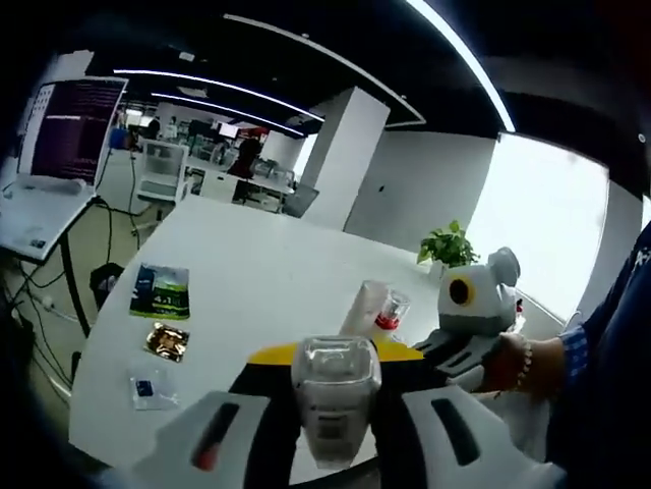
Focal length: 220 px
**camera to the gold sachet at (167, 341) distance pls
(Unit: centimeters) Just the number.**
22.8

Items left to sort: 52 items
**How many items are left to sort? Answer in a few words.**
52 items

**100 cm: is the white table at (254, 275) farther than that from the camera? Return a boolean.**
false

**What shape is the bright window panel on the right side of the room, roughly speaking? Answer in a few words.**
Roughly rectangular

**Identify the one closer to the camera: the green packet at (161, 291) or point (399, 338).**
green packet at (161, 291)

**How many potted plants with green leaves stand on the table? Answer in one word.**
One

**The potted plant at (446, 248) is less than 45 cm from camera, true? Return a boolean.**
false

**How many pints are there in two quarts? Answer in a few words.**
Four pints

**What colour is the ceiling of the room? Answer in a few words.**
Black

